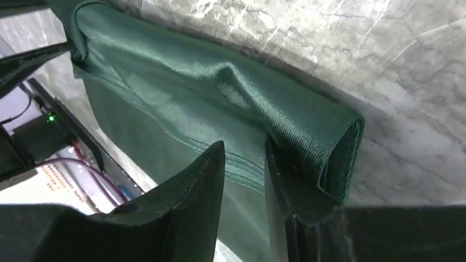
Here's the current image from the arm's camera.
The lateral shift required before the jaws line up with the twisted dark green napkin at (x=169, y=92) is 4.0 cm left.
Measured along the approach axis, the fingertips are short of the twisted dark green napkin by 3.5 cm.
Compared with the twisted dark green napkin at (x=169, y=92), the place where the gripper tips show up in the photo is lower.
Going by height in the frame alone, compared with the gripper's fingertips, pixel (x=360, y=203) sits lower.
